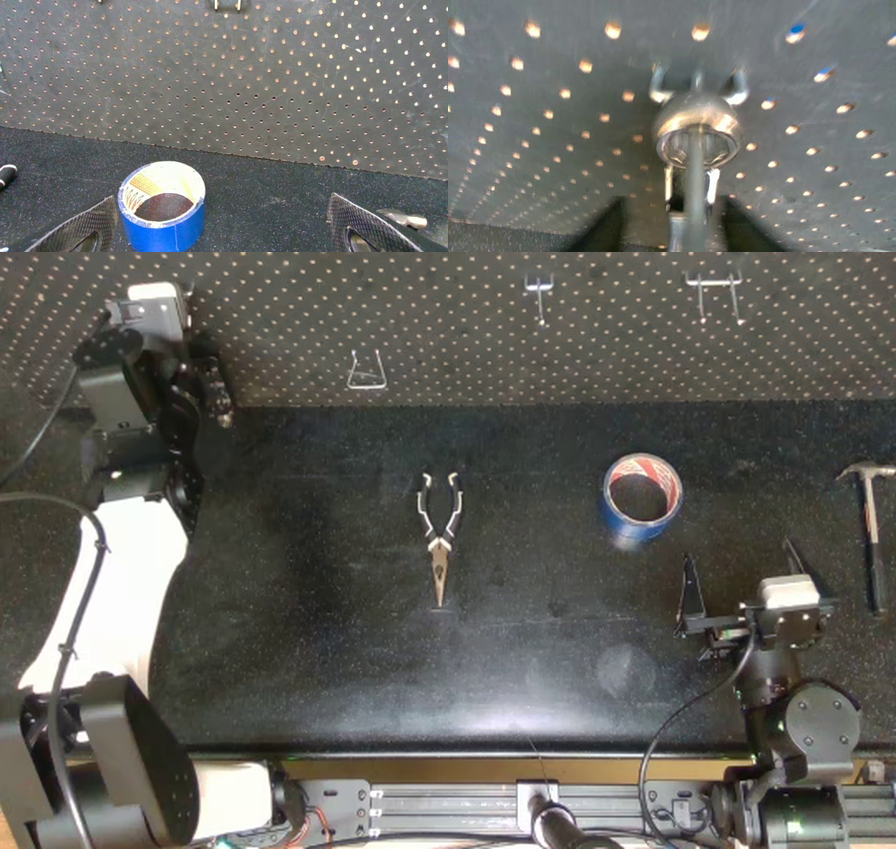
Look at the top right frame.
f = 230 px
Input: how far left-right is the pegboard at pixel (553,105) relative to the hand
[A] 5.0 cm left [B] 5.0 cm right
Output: [A]
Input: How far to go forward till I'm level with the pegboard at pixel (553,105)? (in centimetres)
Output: 1.6 cm
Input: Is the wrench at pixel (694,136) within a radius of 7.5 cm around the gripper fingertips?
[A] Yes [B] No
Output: [A]
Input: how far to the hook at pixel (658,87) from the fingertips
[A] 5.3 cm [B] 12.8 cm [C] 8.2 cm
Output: [A]
